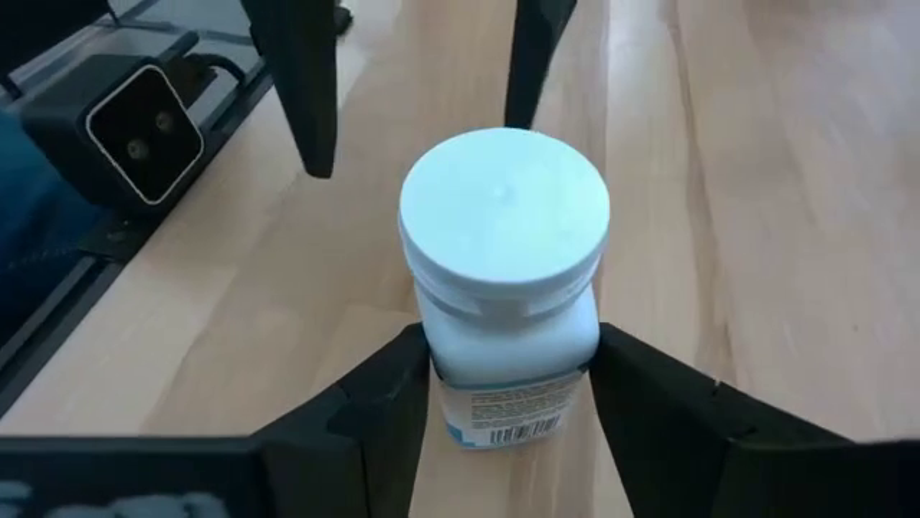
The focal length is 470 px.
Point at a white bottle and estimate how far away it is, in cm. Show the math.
Position in the image: (503, 199)
Opposite edges: (419, 305), (596, 262)
Size in the image = √((596 - 419)² + (305 - 262)²) = 182 px
Real size ≈ 3.6 cm
Distance = focal length · real size / size in the image = 470 · 3.6 / 182 = 9.3 cm
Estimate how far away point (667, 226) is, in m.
0.203
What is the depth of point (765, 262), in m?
0.192
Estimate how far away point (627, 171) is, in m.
0.223
